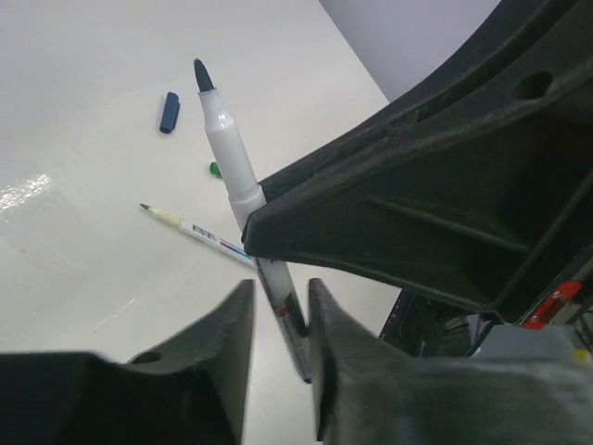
Q: I need the actual distance from the surface at <570, 83> to the surface at <554, 347>, not the on-screen one.
A: approximately 0.806 meters
Q: Could you work out the distance between the surface at <435, 134> and the surface at <317, 112>?
A: approximately 0.424 meters
Q: Find out if the surface at <317, 112> is farther than 1 meter from the camera
A: no
Q: Range to the surface at <498, 140>?
A: approximately 0.092 meters
Q: Which is nearer to the camera, would you say: the surface at <570, 83> or the surface at <312, 234>?
A: the surface at <570, 83>
